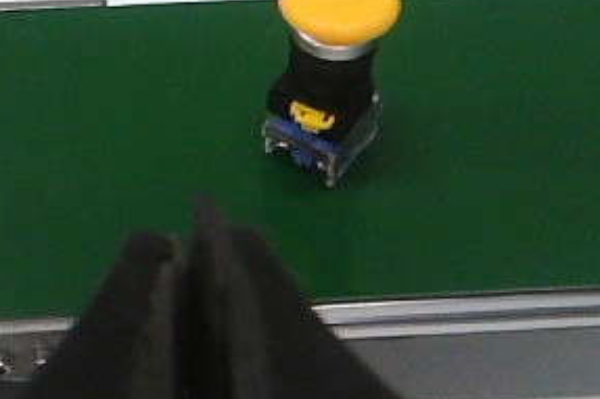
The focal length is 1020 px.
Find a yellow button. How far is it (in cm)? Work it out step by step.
Location: (337, 1)
Edge pixels: (279, 2), (400, 2)
Size in the image = 400 - 279 = 121 px
Physical size ≈ 3.8 cm
Depth = focal length * physical size / size in the image = 1020 * 3.8 / 121 = 32.0 cm
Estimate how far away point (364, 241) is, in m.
0.347
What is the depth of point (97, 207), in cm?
35.9
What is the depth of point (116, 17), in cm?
42.9
